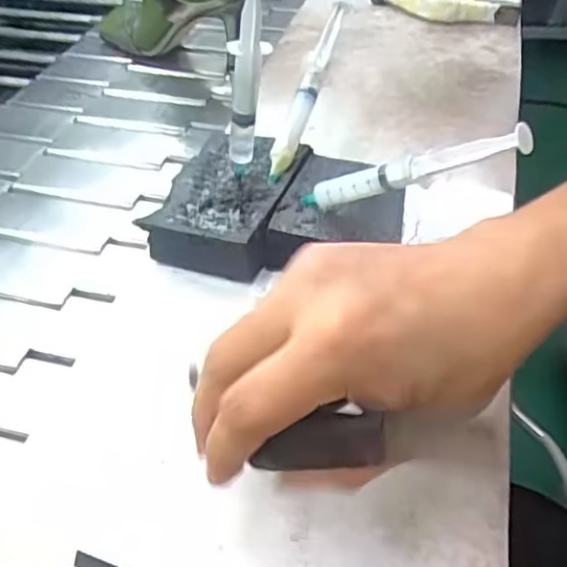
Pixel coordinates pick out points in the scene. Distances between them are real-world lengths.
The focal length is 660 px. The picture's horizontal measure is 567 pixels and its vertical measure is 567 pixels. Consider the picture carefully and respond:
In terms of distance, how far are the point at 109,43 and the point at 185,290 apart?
20.74 inches

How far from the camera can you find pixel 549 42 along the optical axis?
86.69 inches

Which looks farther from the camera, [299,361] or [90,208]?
[90,208]

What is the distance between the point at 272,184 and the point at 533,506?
11.86 inches

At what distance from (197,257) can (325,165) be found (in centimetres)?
12.4

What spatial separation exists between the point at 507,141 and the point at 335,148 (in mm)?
247

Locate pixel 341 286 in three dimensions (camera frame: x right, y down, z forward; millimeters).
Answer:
(21, 1, 244)

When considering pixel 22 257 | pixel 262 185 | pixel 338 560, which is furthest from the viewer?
pixel 22 257

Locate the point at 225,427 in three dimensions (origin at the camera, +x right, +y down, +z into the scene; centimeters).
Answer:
(-2.1, 5.2, 24.3)

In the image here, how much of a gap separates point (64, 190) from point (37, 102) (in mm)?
190

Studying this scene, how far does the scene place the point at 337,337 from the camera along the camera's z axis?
0.751 feet

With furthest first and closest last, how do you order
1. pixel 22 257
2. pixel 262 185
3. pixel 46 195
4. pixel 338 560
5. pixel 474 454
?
1. pixel 46 195
2. pixel 22 257
3. pixel 262 185
4. pixel 338 560
5. pixel 474 454

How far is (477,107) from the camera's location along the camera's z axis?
0.62 m

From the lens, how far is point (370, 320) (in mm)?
233

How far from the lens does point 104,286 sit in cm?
52.8

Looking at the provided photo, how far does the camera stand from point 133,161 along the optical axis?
2.205ft

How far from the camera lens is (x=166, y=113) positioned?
75.4cm

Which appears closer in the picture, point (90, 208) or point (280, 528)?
point (280, 528)

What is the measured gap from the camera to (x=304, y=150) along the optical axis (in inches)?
20.03

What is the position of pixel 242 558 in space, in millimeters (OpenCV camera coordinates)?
(-19, 127, 310)

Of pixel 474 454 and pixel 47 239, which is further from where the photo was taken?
pixel 47 239

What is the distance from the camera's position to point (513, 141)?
1.105ft

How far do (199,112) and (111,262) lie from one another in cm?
25.6
